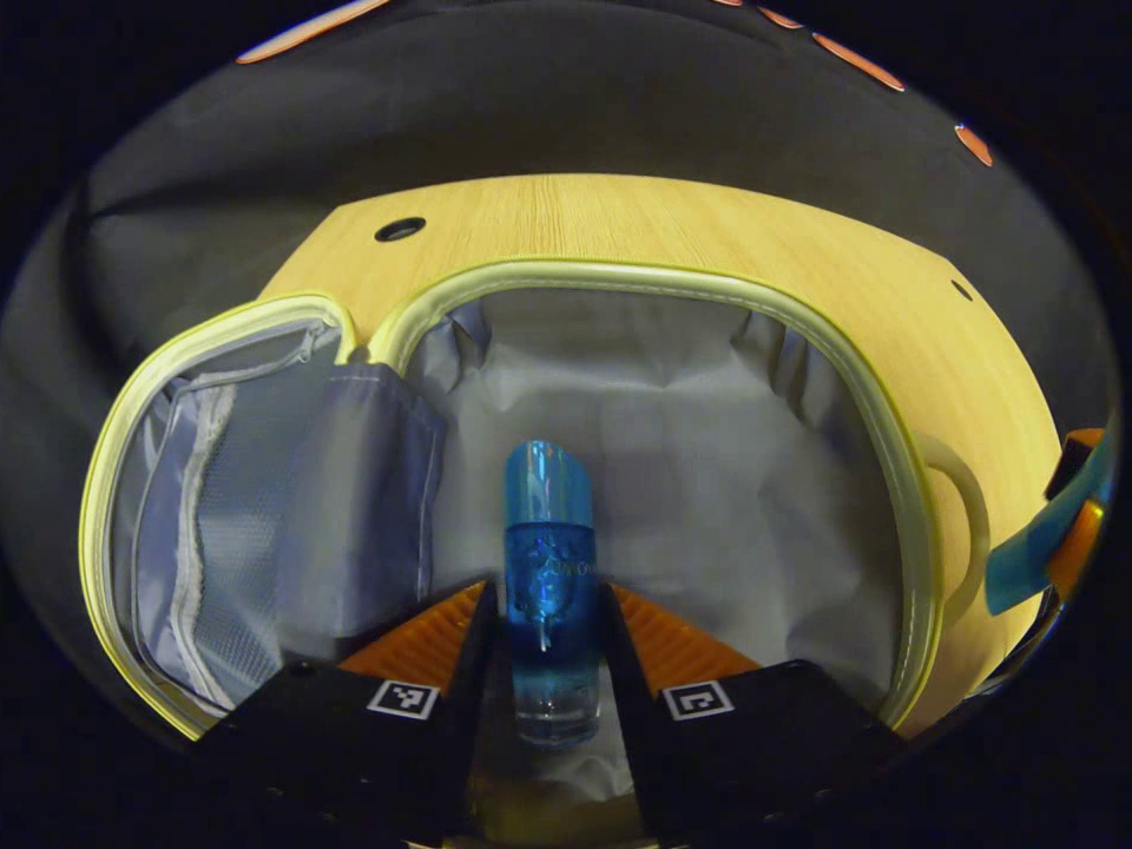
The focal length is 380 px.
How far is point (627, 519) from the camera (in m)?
0.169
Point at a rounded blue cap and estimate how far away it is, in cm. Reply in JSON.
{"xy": [546, 485], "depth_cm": 14.8}
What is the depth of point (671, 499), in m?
0.172
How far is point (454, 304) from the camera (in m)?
0.171
